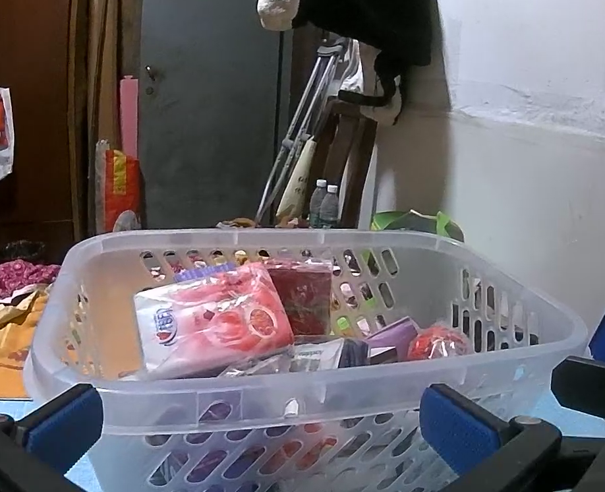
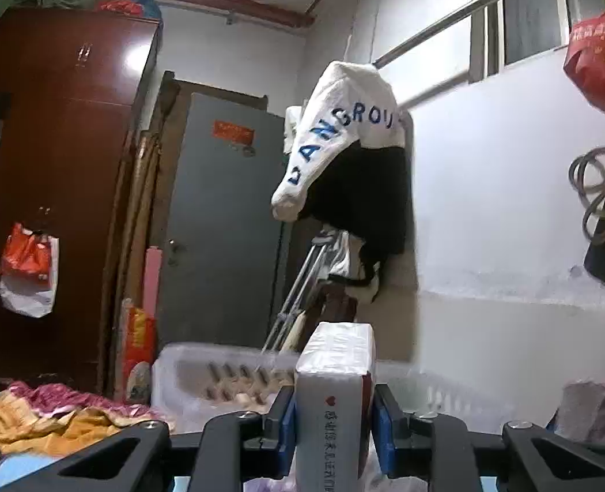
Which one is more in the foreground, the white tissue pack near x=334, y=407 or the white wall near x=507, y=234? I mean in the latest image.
white tissue pack
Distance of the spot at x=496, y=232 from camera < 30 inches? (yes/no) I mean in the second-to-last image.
no
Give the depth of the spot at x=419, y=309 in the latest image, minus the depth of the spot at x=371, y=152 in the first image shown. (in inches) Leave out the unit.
-10.2
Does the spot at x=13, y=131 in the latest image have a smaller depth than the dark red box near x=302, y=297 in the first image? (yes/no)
no
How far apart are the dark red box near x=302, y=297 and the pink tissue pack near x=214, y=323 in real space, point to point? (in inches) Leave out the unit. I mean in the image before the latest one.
3.9
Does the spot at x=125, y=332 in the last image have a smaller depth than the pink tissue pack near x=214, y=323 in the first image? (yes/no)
no
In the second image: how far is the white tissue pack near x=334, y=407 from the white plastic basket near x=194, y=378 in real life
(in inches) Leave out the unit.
11.6
